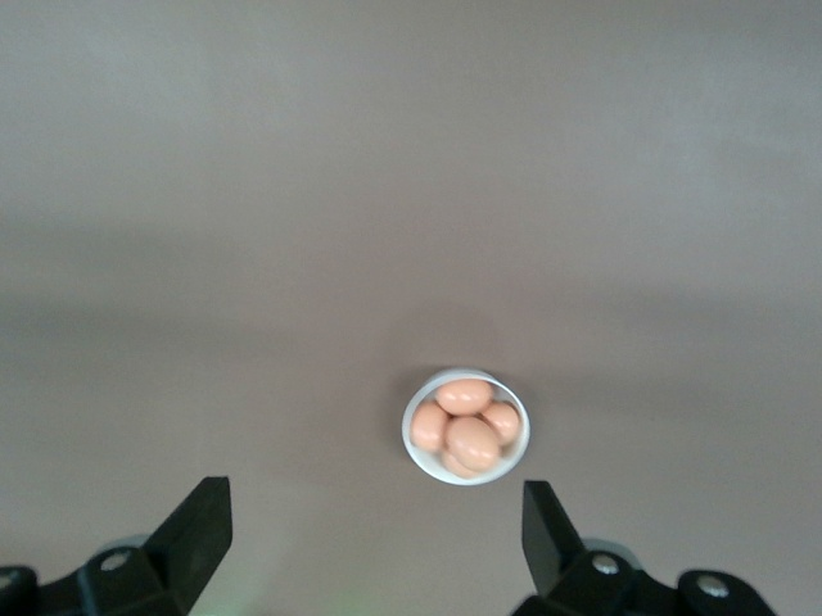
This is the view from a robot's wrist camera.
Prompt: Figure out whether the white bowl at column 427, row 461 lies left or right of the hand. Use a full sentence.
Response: The white bowl at column 427, row 461 is positioned to the gripper's right.

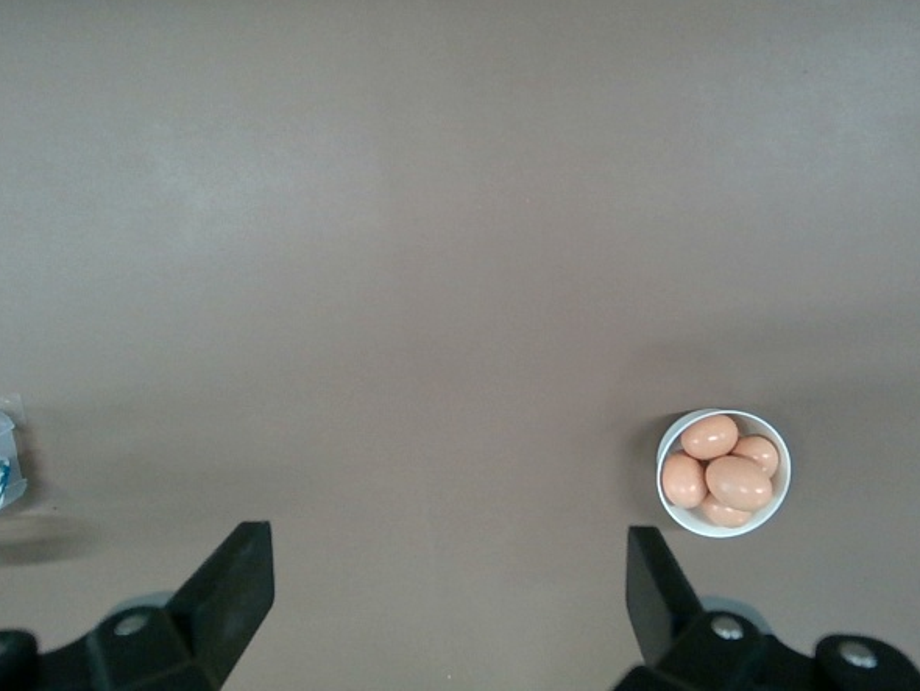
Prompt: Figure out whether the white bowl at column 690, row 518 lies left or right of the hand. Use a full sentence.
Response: The white bowl at column 690, row 518 is positioned to the gripper's right.

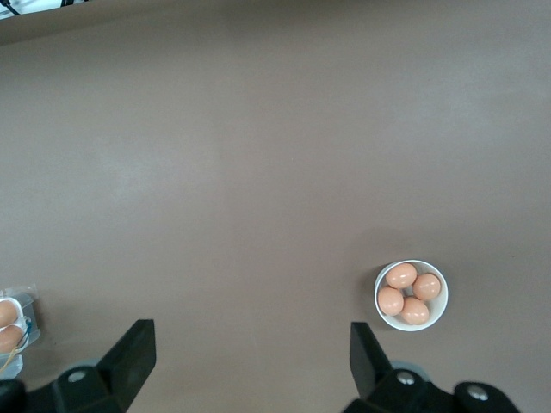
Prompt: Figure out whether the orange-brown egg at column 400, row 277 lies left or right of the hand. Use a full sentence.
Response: The orange-brown egg at column 400, row 277 is positioned to the gripper's right.

